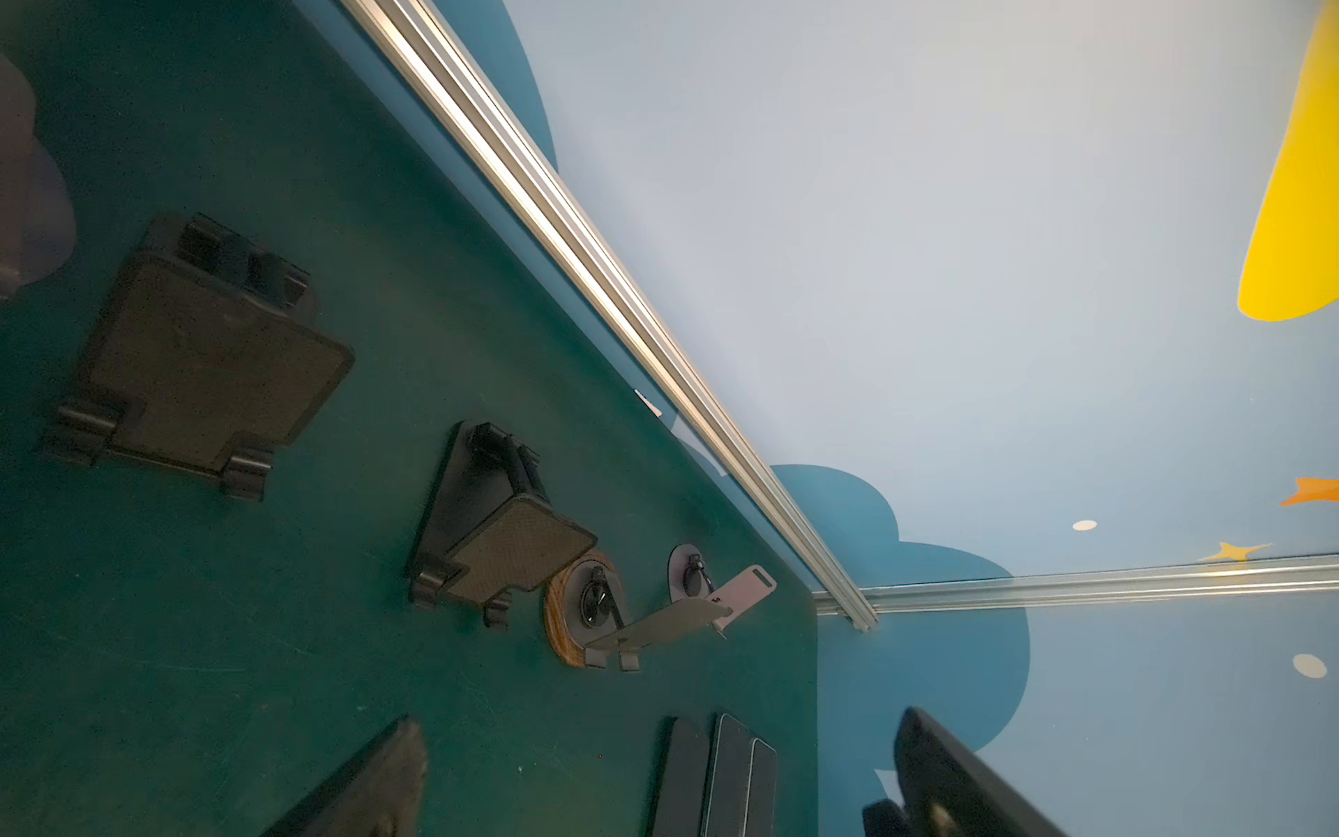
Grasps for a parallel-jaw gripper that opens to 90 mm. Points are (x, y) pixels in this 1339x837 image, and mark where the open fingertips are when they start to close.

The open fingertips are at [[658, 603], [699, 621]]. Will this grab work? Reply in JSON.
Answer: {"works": false, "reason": "finger_hits_object"}

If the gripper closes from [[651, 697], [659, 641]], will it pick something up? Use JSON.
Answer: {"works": false, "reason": "finger_hits_object"}

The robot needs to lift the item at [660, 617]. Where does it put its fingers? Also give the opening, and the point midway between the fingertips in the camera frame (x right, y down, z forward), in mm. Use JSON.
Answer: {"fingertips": [[674, 644], [679, 587]], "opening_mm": 39, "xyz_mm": [12, 105, 350]}

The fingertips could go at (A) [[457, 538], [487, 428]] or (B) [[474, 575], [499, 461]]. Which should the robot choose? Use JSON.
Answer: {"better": "B", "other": "slips"}

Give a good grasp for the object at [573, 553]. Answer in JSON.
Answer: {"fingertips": [[515, 596], [562, 469]]}

